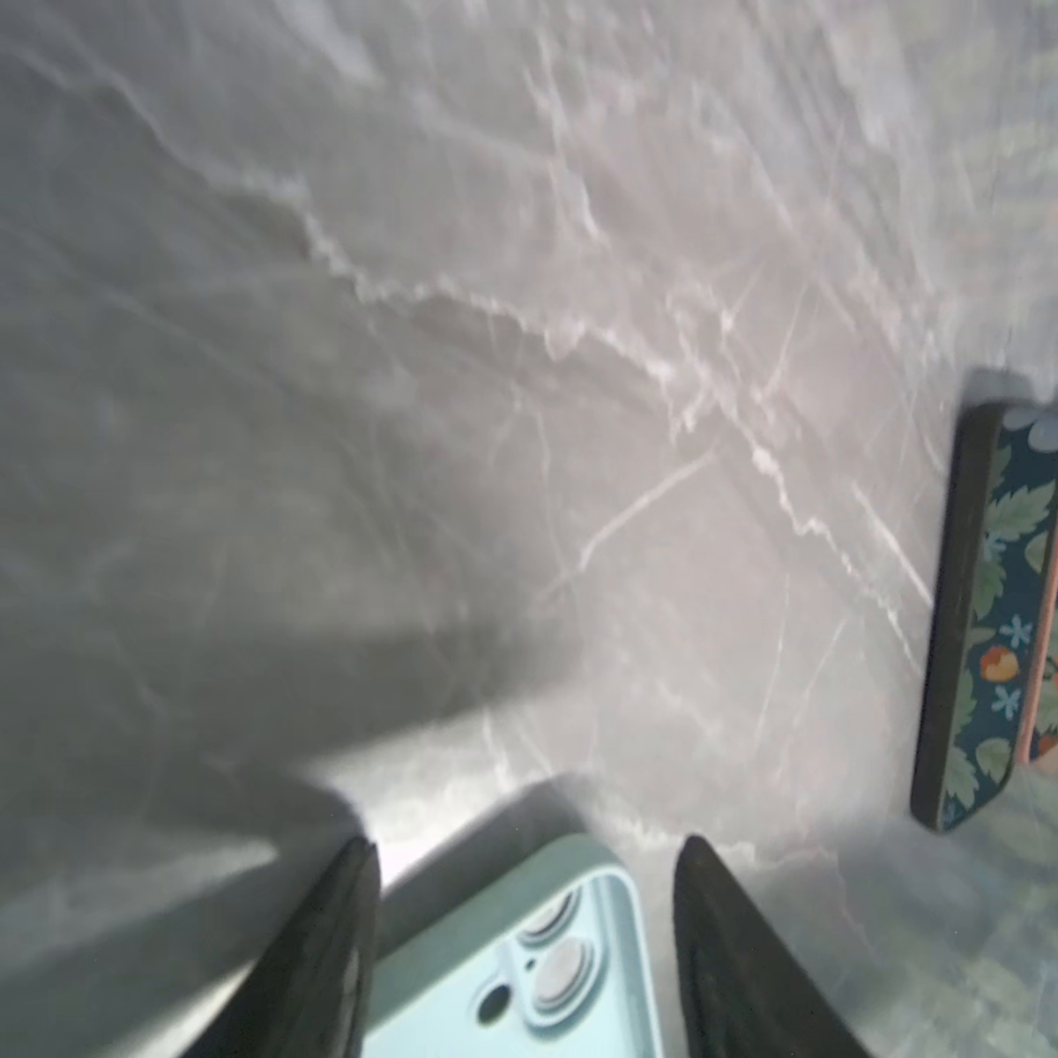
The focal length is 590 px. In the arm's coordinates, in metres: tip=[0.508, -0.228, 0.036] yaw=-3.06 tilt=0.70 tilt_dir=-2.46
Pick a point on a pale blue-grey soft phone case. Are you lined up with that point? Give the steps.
Pale blue-grey soft phone case: at (525, 975)
Where the gripper would land if lowered vertically: (477, 830)
Offset right in the image ≈ 0.009 m
Offset up in the image ≈ -0.029 m
Image right, in the arm's axes = (cos(yaw), sin(yaw)) = (cos(-3.06), sin(-3.06)) = (-0.997, -0.082)
Image up, in the arm's axes = (-sin(yaw), cos(yaw)) = (0.082, -0.997)
Move = offset right × image right + offset up × image up = 0.009 × (-0.997, -0.082) + (-0.029) × (0.082, -0.997) = (-0.011, 0.028) m
New position = tip + move = (0.508, -0.228) + (-0.011, 0.028) = (0.497, -0.200) m
Distance to move = √((-0.011)² + 0.028²) = 0.030 m
Lined up (within 0.02 m)? 0.030 ≥ 0.02, so no
